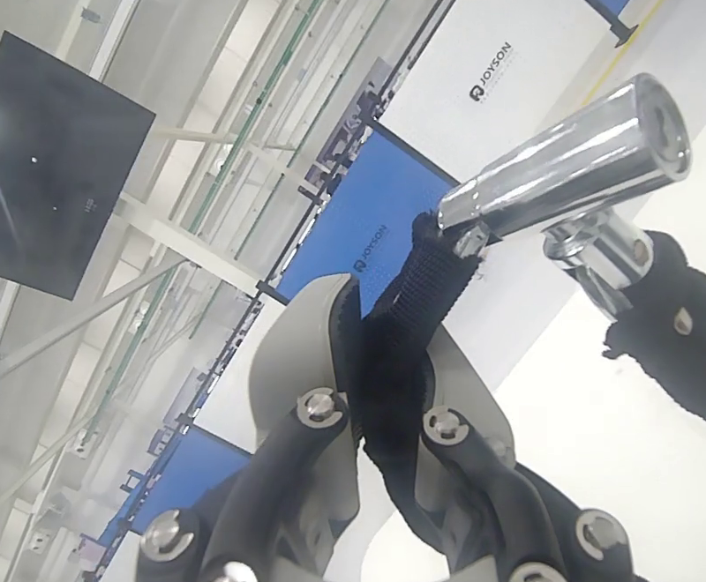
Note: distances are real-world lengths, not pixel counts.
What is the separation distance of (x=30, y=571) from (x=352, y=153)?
237.83 inches

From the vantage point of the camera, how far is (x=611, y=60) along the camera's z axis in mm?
2772

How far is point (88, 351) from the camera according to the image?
513.8 cm

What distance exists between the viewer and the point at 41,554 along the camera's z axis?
4.871 meters

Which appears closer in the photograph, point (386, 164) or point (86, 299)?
point (386, 164)

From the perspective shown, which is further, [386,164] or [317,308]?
[386,164]

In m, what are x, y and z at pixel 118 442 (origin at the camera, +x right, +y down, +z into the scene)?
(-2.752, 1.774, 4.993)

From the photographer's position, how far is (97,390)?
5.128 metres

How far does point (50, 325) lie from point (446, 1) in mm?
4918

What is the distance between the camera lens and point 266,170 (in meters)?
4.962

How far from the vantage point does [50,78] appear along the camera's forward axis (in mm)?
2757

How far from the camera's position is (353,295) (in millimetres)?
116

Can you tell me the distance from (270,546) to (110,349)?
231.26 inches

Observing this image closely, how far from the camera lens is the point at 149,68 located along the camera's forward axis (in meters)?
4.250

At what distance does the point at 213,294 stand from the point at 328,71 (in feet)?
9.645

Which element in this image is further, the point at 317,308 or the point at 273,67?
the point at 273,67

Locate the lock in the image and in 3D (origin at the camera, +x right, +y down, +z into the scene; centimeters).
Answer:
(563,167), at (4.3, -2.5, 8.3)

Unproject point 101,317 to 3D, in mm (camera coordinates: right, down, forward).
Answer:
(-2932, 307, 5085)
